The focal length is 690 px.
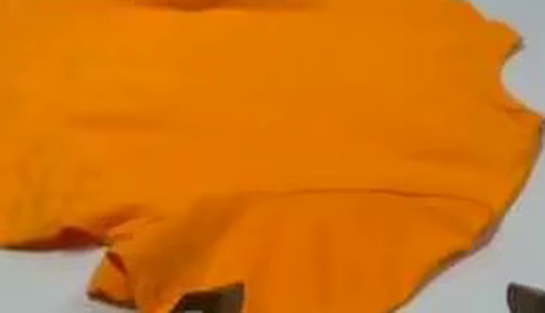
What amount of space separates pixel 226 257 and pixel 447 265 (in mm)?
106

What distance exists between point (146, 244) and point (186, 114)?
164mm

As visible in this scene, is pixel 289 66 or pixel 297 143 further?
pixel 289 66

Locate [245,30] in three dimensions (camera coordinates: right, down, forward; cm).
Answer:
(-2.3, -11.3, 61.7)

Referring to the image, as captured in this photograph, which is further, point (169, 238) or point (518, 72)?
point (518, 72)

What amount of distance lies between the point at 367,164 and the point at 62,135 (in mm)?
200

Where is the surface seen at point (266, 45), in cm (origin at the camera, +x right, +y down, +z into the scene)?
(-0.4, -9.3, 57.8)

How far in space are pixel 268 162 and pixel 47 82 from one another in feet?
0.730

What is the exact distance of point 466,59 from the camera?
1.680ft

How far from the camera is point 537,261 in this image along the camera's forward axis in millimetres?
316

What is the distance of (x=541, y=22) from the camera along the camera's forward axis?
58.4cm

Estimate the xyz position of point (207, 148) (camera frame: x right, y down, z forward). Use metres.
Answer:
(-0.039, -0.005, 0.429)

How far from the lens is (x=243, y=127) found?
1.479ft

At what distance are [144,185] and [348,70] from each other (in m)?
0.191

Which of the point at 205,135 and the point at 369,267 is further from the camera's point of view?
the point at 205,135

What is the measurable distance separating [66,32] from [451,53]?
34.5 cm

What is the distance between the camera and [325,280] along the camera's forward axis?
12.45 inches

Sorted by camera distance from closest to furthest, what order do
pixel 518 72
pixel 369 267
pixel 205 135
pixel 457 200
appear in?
pixel 369 267
pixel 457 200
pixel 205 135
pixel 518 72

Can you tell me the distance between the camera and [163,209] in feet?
1.228

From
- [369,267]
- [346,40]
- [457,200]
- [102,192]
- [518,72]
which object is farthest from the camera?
[346,40]

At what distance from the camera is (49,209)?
384 millimetres

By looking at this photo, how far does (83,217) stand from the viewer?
374mm

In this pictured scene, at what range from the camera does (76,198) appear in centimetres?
39.3
